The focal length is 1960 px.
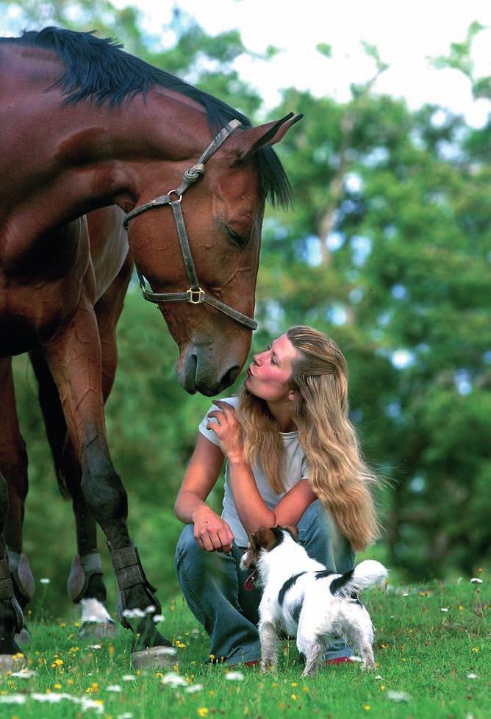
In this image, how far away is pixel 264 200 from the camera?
26.8ft

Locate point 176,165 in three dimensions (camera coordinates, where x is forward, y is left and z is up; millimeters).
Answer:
(8008, 281, 795)

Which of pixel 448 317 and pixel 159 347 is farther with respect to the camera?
pixel 448 317

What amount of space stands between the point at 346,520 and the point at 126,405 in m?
20.0

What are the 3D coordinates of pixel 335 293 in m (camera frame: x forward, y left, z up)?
(42.00, -1.93, 1.41)

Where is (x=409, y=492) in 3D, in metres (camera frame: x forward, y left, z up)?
(42.59, -3.56, -2.89)

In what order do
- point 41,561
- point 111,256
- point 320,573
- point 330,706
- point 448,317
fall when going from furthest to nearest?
point 448,317 > point 41,561 > point 111,256 > point 320,573 > point 330,706

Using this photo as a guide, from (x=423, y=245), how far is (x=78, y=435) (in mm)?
31938

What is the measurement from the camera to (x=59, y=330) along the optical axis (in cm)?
889

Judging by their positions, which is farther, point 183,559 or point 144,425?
point 144,425

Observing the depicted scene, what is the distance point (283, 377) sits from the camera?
343 inches

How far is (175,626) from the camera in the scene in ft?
37.9

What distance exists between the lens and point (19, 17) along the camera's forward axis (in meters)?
40.7

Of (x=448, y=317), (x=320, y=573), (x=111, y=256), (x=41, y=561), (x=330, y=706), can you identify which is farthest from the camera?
(x=448, y=317)

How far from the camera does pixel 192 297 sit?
25.9 feet

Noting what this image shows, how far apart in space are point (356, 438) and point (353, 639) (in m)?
1.67

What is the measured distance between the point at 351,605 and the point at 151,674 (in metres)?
0.89

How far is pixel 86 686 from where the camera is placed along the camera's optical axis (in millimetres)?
7094

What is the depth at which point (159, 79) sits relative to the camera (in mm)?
8477

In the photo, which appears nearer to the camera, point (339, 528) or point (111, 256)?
point (339, 528)

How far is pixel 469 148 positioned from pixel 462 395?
11.3 m

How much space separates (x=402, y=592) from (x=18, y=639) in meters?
3.40

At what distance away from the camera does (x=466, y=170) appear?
1869 inches
